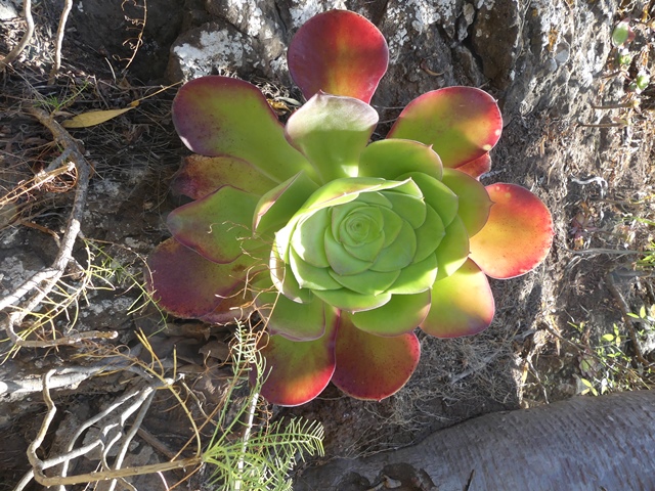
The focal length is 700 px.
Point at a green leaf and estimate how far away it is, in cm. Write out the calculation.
Position in the image: (235, 126)
Edge pixels: (178, 91), (316, 176)
Apparent span = sqrt((316 - 178)^2 + (176 - 91)^2) = 162 px
Actual span: about 13.8 cm
Distance from the camera = focal length * actual span / apparent span = 700 * 13.8 / 162 = 59.6 cm
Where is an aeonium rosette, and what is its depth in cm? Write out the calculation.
Position in the image: (342, 216)
Edge pixels: (173, 185), (544, 256)
Apparent span = sqrt((544 - 173)^2 + (256 - 185)^2) = 378 px
Actual span: about 32.0 cm
Distance from the camera = focal length * actual span / apparent span = 700 * 32.0 / 378 = 59.3 cm
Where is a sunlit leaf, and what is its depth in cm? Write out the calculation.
Position in the image: (338, 55)
Edge pixels: (288, 53), (388, 58)
Apparent span = sqrt((388 - 288)^2 + (58 - 53)^2) = 100 px
Actual span: about 8.4 cm
Distance from the camera = focal length * actual span / apparent span = 700 * 8.4 / 100 = 58.8 cm
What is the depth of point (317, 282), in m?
0.574
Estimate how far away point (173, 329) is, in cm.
66.4
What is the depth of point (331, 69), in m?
0.595
